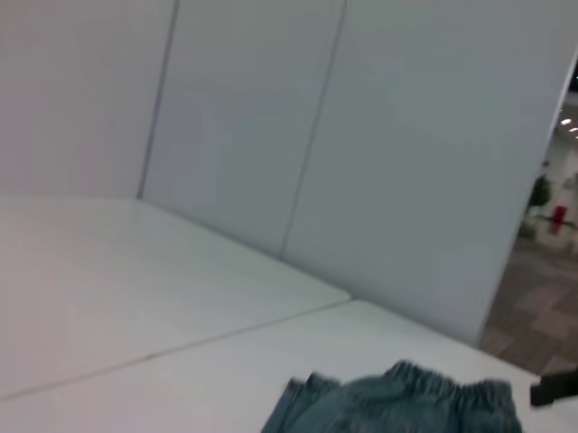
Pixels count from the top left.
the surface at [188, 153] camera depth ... 1199 millimetres
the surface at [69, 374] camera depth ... 504 millimetres
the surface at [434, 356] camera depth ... 784 millimetres
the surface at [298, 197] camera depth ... 1064 millimetres
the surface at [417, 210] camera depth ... 937 millimetres
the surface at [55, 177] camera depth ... 1086 millimetres
